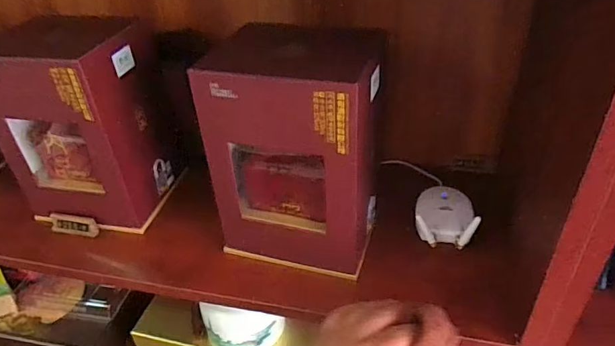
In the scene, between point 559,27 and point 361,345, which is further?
point 559,27

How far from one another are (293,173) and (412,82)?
9.89 inches

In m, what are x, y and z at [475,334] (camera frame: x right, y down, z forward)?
(0.164, 0.158, 0.446)

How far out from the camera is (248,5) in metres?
0.61

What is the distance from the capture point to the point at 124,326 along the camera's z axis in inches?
31.73

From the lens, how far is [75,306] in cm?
81.8

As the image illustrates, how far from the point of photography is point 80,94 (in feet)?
1.57

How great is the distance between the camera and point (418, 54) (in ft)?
1.95

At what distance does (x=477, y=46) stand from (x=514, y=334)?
13.45 inches

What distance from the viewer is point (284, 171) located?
18.02 inches

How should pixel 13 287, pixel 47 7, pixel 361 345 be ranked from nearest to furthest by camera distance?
pixel 361 345, pixel 47 7, pixel 13 287

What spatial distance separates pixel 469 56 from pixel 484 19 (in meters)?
0.05

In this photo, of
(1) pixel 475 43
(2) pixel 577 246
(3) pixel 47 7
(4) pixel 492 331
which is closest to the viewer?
(2) pixel 577 246

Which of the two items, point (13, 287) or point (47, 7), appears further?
point (13, 287)

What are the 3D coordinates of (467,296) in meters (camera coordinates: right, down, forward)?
(0.168, 0.130, 0.481)

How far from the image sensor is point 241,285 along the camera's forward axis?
526 millimetres

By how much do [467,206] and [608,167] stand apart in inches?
10.32

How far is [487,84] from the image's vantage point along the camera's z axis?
59.2cm

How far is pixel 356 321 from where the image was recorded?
419 millimetres

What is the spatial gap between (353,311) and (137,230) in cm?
30.6

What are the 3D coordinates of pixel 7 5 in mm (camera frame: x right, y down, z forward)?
(-459, -256, 698)

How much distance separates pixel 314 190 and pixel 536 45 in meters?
0.33

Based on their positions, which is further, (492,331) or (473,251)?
(473,251)
